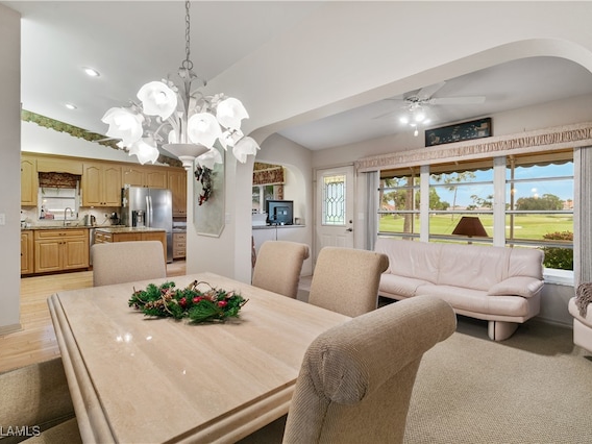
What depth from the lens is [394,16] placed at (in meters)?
2.25

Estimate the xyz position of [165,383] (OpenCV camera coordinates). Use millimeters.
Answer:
(-356, 438, 877)

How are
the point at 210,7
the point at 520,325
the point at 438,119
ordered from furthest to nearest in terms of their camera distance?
the point at 438,119 → the point at 520,325 → the point at 210,7

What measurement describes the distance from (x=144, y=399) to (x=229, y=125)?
1308 millimetres

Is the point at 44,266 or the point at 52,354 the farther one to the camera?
the point at 44,266

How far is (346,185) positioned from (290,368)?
4802 millimetres

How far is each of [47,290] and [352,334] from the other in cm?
557

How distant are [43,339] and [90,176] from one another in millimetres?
4556

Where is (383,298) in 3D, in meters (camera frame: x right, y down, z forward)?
(1.24, 1.08, 4.50)

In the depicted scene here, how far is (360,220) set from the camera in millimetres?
5350

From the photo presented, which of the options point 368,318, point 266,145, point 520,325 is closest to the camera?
point 368,318

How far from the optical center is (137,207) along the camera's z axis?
6634 millimetres

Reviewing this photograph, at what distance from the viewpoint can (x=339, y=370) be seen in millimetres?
481

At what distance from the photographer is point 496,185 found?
397 centimetres

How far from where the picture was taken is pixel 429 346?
0.68 metres

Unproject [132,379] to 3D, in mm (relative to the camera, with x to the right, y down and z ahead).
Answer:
(-451, 437, 893)

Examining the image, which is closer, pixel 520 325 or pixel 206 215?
pixel 520 325

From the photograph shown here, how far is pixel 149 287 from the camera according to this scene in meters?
1.62

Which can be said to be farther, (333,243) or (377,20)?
(333,243)

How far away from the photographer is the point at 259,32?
3268 millimetres

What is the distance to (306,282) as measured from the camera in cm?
548

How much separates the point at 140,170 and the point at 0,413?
22.1 ft

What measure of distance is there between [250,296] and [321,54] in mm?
2211
